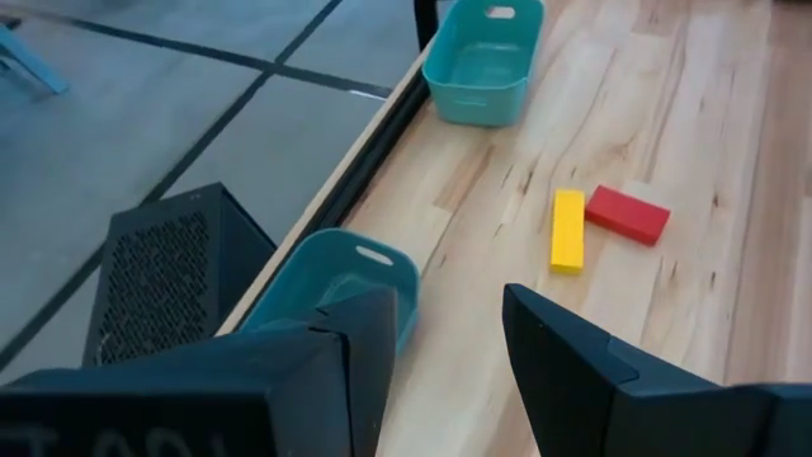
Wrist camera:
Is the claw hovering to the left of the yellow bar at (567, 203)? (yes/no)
yes
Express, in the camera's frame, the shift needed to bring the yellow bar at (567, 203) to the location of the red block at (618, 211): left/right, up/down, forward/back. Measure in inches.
right by 1.5 in; down by 0.3 in; back by 0.4 in
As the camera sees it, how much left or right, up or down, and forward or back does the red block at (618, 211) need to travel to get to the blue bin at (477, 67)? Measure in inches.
left by 3.7 in; up by 7.0 in; forward by 5.6 in
